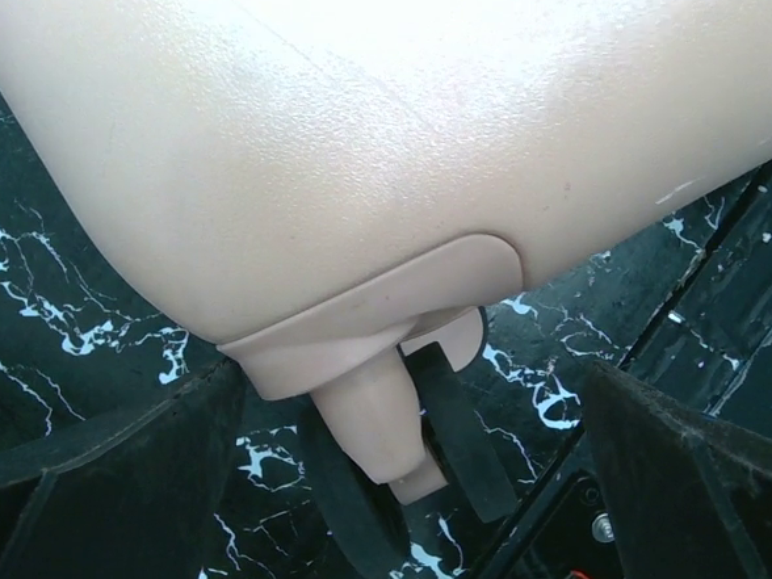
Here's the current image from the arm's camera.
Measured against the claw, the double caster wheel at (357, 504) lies left.
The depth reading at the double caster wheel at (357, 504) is 14.9 cm.
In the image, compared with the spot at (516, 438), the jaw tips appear higher.
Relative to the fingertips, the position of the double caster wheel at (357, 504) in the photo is lower.
